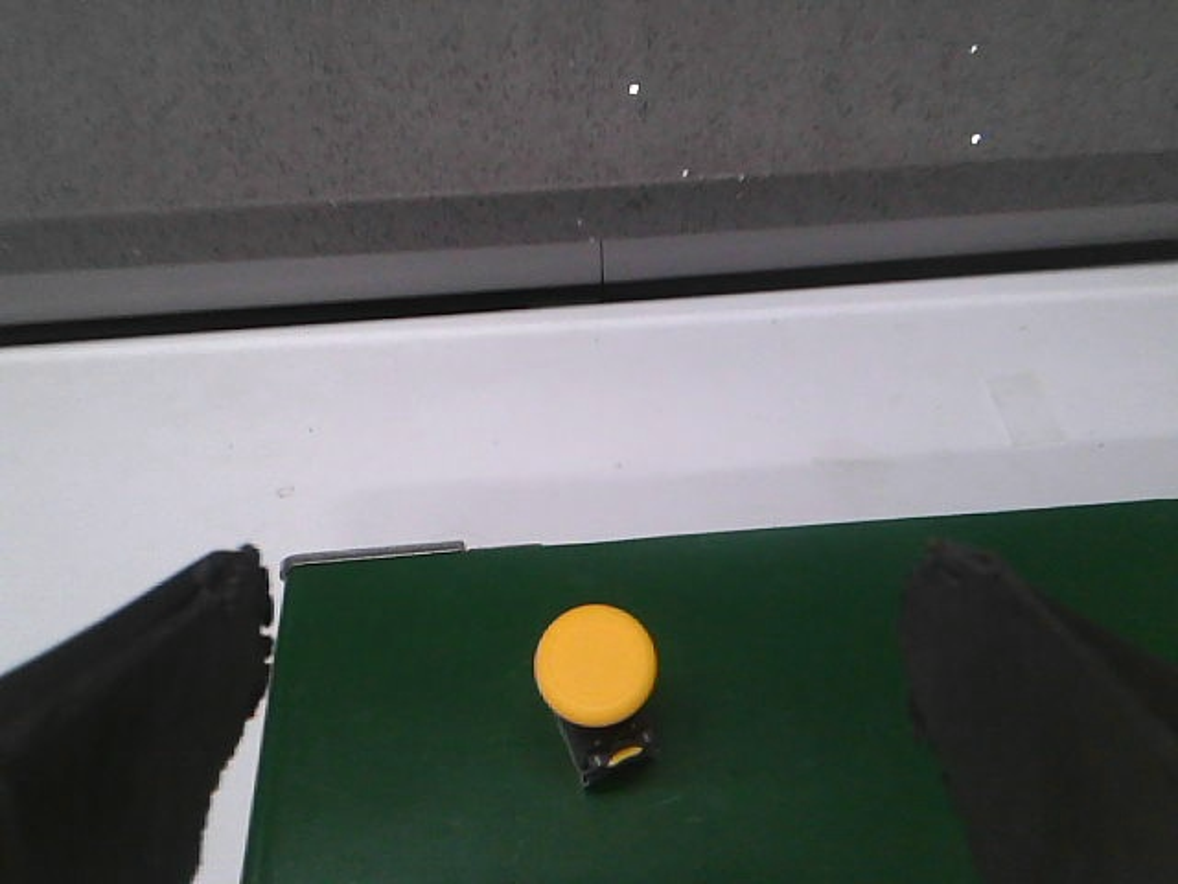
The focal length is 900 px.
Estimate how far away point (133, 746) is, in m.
0.080
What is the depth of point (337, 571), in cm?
39.6
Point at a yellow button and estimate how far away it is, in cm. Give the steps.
Location: (595, 652)
Edges: (534, 665), (656, 665)
Size in the image = 656 - 534 = 122 px
Physical size ~ 4.2 cm
Depth = focal length * physical size / size in the image = 900 * 4.2 / 122 = 31.0 cm
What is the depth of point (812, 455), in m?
0.501
